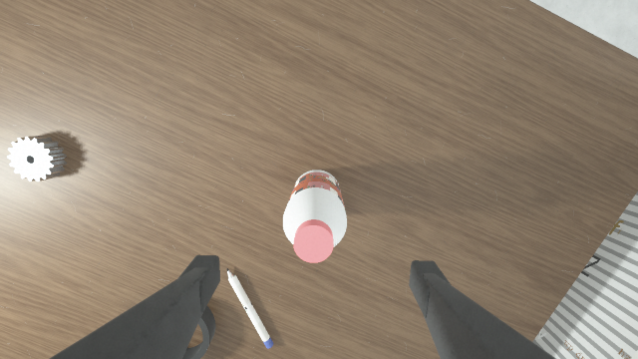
Work out how far the pen seen at 249,309 is from the gear seen at 37,158. Write numbers in words.
thirty-one centimetres
Quick check: how far is the point at 282,118 from the bottle seen at 315,215? Write numbers in words.
sixteen centimetres
Report the depth value at the point at 402,179. Write numbers in words.
thirty-eight centimetres
How far off is the point at 529,167 from the point at 402,179? Write numbers in words.
fifteen centimetres
Work out how far the pen seen at 249,309 is from the camera's viewpoint. Write numbers in words.
forty-one centimetres
In this picture, how far from the camera is the point at 331,351? Write numbers in words.
forty-three centimetres
Say which is nearer to the lens: the point at 529,167 or the bottle seen at 315,215.
the bottle seen at 315,215
Can you tell how far the gear seen at 37,158 is from the camera? Write numbers in words.
thirty-six centimetres
